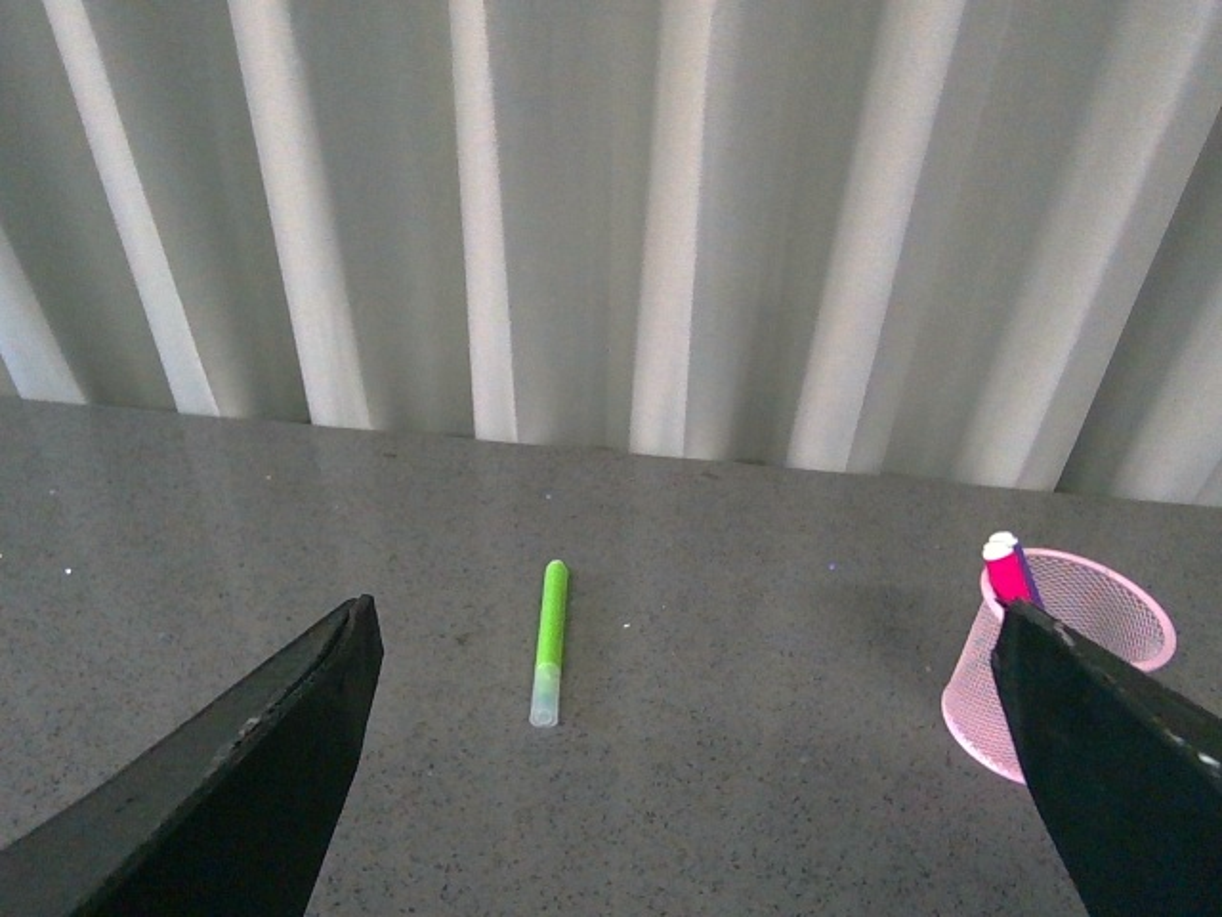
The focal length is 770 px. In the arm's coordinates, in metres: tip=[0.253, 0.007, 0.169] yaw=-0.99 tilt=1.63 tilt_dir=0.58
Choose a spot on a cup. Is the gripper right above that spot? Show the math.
Cup: at (1098, 619)
Going straight down, the gripper lands: below the picture
Error right in the picture ≈ 0.265 m
Error up in the picture ≈ 0.249 m
Picture right, in the arm's axes = (cos(yaw), sin(yaw)) = (cos(-0.99), sin(-0.99)) = (0.549, -0.836)
Picture up, in the arm's axes = (-sin(yaw), cos(yaw)) = (0.836, 0.549)
Move = error right · picture right + error up · picture up = 0.265 · (0.549, -0.836) + 0.249 · (0.836, 0.549) = (0.354, -0.085) m
Goal = tip + move = (0.253, 0.007) + (0.354, -0.085) = (0.607, -0.078) m
Distance to move = √(0.354² + (-0.085)²) = 0.364 m
Lined up (within 0.02 m)? 0.364 ≥ 0.02, so no
